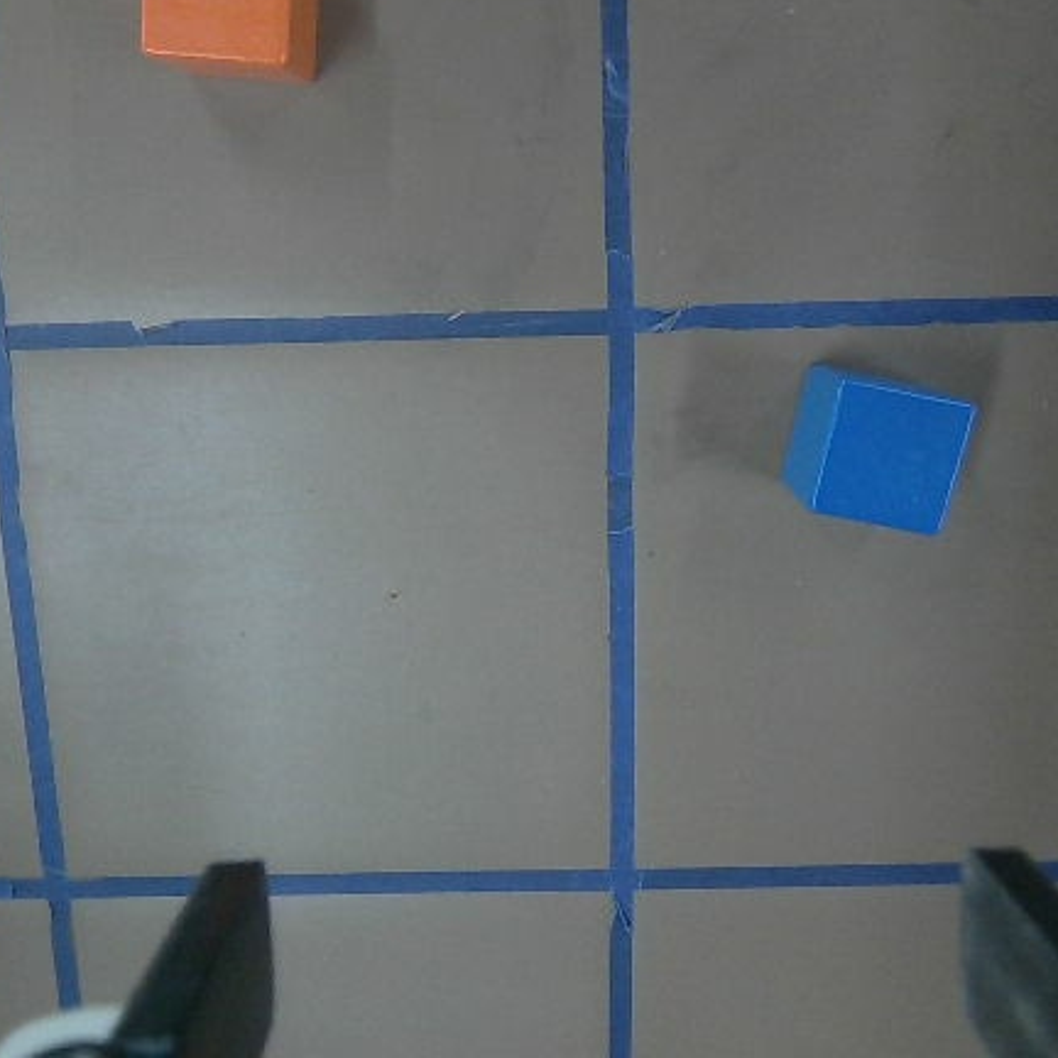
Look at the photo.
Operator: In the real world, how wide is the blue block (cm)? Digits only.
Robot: 6.0
